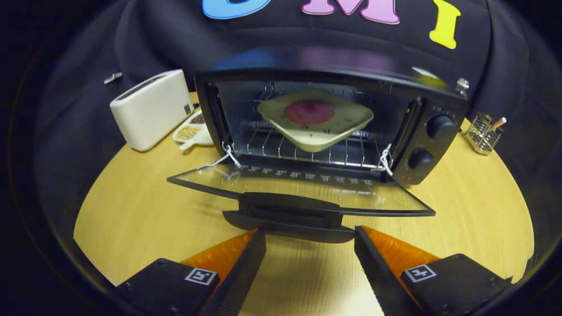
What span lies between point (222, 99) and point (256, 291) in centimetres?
27.8

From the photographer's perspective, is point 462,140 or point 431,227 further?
point 462,140

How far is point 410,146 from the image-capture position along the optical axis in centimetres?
18.9

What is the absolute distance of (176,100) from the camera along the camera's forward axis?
41.7 cm

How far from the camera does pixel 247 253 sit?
10.7 cm

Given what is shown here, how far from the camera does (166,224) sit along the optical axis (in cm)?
24.7

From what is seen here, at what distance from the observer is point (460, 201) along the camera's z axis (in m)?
0.209

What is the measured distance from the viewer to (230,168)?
0.298 m

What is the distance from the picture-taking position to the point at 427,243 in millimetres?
178

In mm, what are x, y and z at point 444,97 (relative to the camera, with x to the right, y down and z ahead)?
(172, -76, 135)

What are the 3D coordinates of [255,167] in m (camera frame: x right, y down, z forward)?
(-0.041, 0.017, 0.296)

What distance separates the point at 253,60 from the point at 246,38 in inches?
20.41

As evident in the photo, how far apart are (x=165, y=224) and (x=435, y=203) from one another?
1.458ft

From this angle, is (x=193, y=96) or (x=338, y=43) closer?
(x=338, y=43)

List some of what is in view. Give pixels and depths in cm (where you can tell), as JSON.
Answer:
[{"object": "black toaster oven", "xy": [434, 115], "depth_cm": 15.3}, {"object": "white toaster", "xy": [150, 109], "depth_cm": 35.7}, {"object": "wire holder", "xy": [484, 135]}, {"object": "wire rack", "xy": [280, 146]}, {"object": "pale square plate", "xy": [316, 135]}]

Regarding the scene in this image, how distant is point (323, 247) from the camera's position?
208 millimetres

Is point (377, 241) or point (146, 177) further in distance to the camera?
point (146, 177)

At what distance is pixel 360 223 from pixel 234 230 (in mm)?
174
